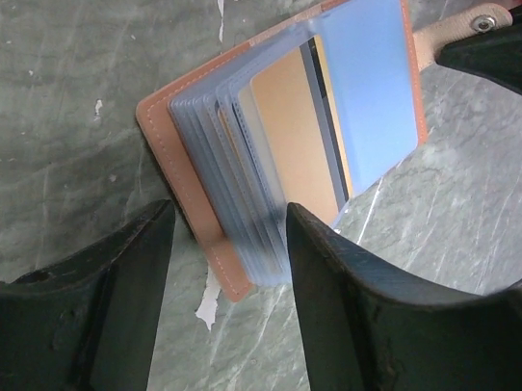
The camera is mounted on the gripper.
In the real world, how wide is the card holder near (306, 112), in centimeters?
Around 9 cm across.

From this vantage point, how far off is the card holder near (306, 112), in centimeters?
Approximately 16 cm.

